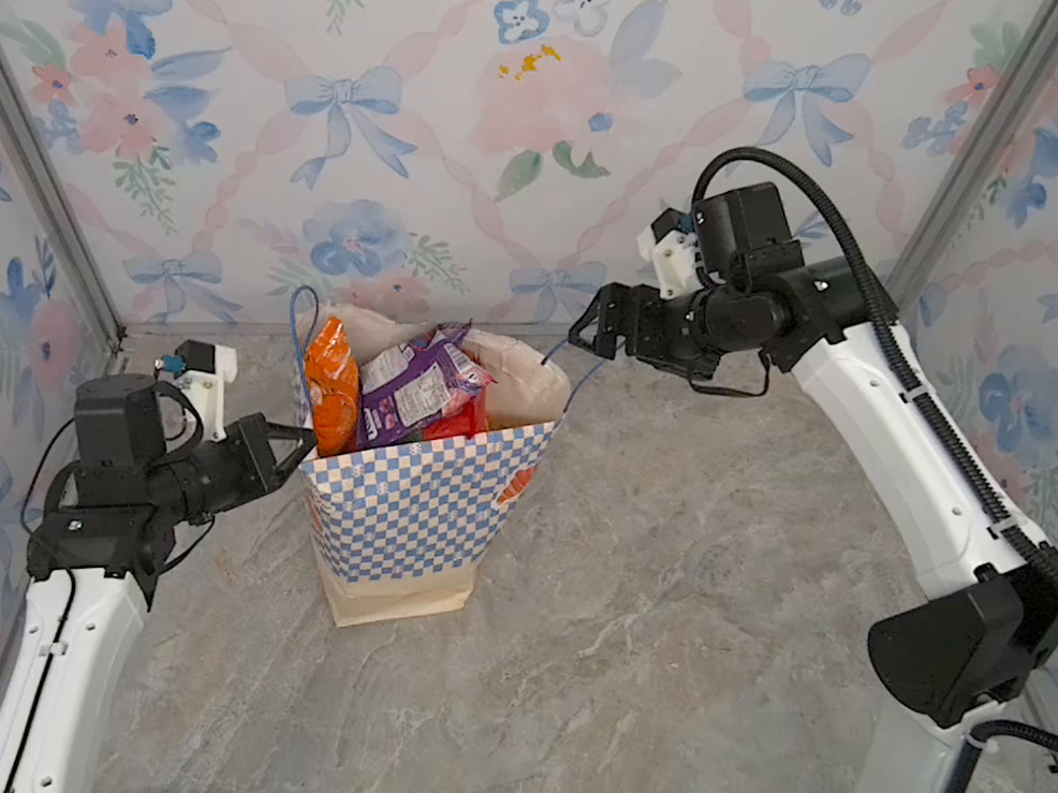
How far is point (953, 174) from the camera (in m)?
1.046
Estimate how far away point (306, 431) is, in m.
0.752
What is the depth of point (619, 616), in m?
0.943
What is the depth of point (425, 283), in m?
1.204
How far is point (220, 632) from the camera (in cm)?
92.6
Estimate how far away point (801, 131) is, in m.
1.019
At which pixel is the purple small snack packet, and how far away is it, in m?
(406, 386), 0.841 m
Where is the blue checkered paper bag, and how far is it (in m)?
(403, 529), 0.812 m
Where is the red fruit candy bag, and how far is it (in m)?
(474, 414), 0.799 m
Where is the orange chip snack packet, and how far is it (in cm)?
(335, 373), 83.9 cm
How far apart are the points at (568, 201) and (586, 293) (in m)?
0.171
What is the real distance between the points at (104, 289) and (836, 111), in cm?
103.6
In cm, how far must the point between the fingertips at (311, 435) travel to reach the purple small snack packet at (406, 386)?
12.6
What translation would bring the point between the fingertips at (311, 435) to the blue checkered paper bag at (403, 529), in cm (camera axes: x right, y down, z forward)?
8.5, 9.7, 5.0
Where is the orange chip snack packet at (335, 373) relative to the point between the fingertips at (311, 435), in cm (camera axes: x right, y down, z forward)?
1.1, -6.2, 7.8
